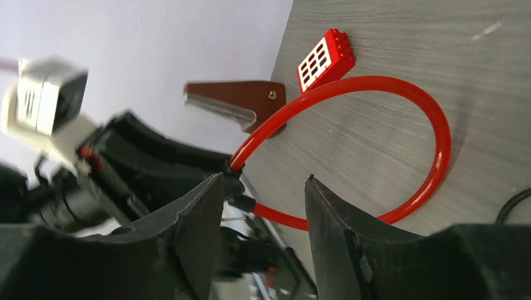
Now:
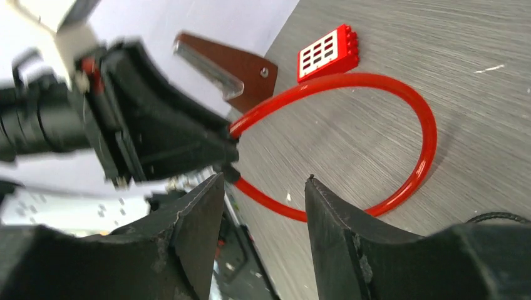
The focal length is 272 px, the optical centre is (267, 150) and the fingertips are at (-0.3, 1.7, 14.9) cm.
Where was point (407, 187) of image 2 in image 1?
[431, 179]
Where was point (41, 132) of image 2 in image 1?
[70, 215]
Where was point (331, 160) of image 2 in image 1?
[352, 165]
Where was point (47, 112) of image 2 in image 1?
[71, 196]
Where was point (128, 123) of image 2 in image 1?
[132, 188]
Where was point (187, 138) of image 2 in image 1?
[190, 184]
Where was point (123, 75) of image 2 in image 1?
[114, 150]
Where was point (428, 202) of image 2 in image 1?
[459, 189]
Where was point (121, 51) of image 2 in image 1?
[111, 129]
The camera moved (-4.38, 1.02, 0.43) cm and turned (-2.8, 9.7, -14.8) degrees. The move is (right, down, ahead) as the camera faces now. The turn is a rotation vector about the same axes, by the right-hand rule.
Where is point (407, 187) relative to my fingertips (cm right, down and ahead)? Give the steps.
Same point in image 1: (431, 179)
Lens distortion: small
Corrected for the turn = (431, 179) rotated by (2.8, -9.7, 14.8) degrees = (363, 196)
Parallax in x = 363 - 407 = -44 px
Pixels from centre = 363 - 267 = 96 px
Depth = (focal length × move right - pixels from centre × move ahead) / parallax = (272 × (-4.38) - 96 × 0.43) / (-44) = (-1191.36 - 41.28) / (-44) = -1232.64 / (-44) = 28.0 cm
Right of the camera ≈ 14.6 cm
Down from the camera ≈ 3.8 cm
From the fingertips = (right, down, depth) - fingertips = (14.6, 3.8, 28.0) - (-0.3, 1.7, 14.9) = (14.9, 2.1, 13.1) cm
Would closing now pinch that exact spot? no
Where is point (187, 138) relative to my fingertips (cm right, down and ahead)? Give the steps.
Same point in image 1: (190, 184)
Lens distortion: small
Corrected for the turn = (190, 184) rotated by (2.8, -9.7, 14.8) degrees = (133, 144)
Parallax in x = 133 - 187 = -54 px
Pixels from centre = 133 - 267 = -134 px
Depth = (focal length × move right - pixels from centre × move ahead) / parallax = (272 × (-4.38) - (-134) × 0.43) / (-54) = (-1191.36 - (-57.62)) / (-54) = -1133.74 / (-54) = 21.0 cm
Right of the camera = (x - centre x) × depth / focal length = (187 - 267) × 21.0 / 272 = -6.2 cm
Down from the camera = (y - centre y) × depth / focal length = (138 - 150) × 21.0 / 272 = -0.9 cm
From the fingertips = (right, down, depth) - fingertips = (-6.2, -0.9, 21.0) - (-0.3, 1.7, 14.9) = (-5.9, -2.6, 6.1) cm
Would closing now pinch that exact spot? no
